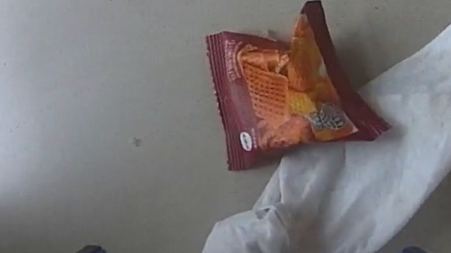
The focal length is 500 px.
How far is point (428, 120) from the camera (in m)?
0.189
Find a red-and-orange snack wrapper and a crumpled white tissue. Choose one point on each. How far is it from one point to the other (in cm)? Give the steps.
Red-and-orange snack wrapper: at (285, 97), depth ≈ 19.7 cm
Crumpled white tissue: at (332, 189), depth ≈ 20.4 cm
Offset across the image ≈ 4.2 cm
Depth offset = 20.4 - 19.7 = 0.7 cm
Straight-line distance = sqrt(offset across the image^2 + depth offset^2) = sqrt(4.2^2 + 0.7^2) = 4.3 cm
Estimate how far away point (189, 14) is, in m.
0.223
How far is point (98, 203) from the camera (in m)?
0.231
